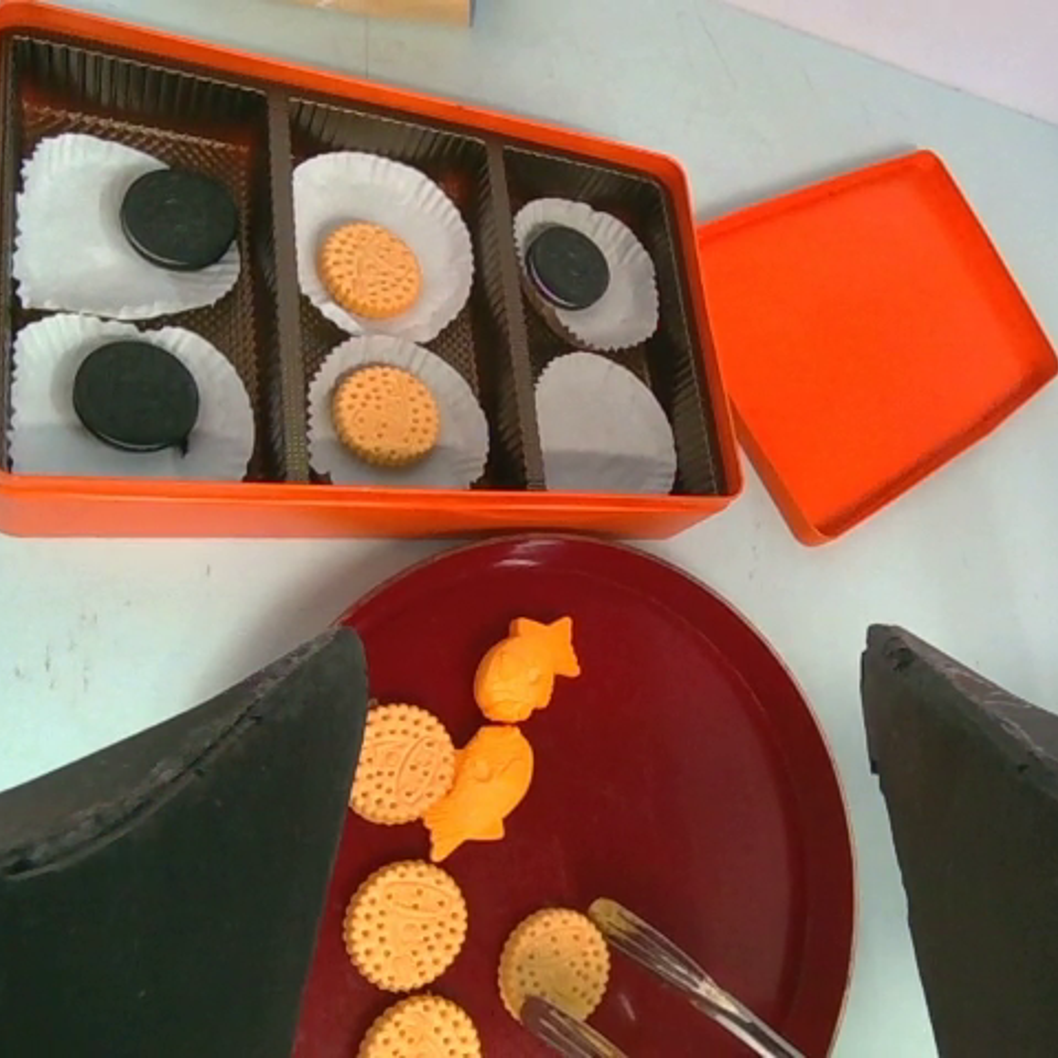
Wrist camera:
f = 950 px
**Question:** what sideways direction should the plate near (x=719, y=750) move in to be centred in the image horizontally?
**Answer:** left

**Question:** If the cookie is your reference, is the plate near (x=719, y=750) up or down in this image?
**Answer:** up

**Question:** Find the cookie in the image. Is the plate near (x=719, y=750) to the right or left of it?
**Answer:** right

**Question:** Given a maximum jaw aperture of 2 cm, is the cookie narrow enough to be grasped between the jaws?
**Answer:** no

